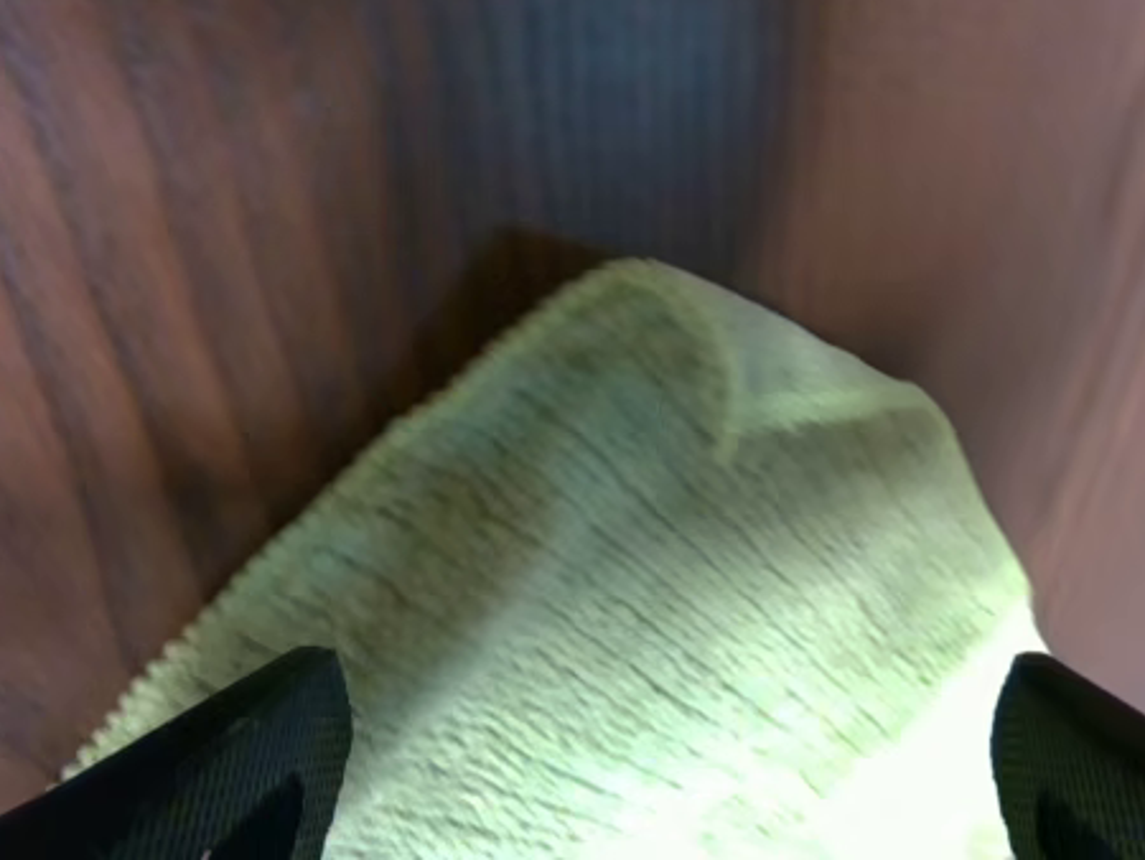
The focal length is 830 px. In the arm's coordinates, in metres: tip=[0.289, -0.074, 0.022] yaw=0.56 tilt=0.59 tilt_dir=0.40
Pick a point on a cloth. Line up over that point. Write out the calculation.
Cloth: pixel (652, 578)
Going straight down, the gripper lands at: (519, 525)
Error right in the picture ≈ 0.021 m
Error up in the picture ≈ -0.020 m
Picture right, in the arm's axes = (cos(yaw), sin(yaw)) = (cos(0.56), sin(0.56)) = (0.847, 0.531)
Picture up, in the arm's axes = (-sin(yaw), cos(yaw)) = (-0.531, 0.847)
Move = error right * picture right + error up * picture up = 0.021 * (0.847, 0.531) + (-0.020) * (-0.531, 0.847) = (0.028, -0.006) m
New position = tip + move = (0.289, -0.074) + (0.028, -0.006) = (0.317, -0.080) m
Length of the move = sqrt(0.028^2 + (-0.006)^2) = 0.029 m
Lined up before moving (within 0.02 m)? 0.029 >= 0.02, so no
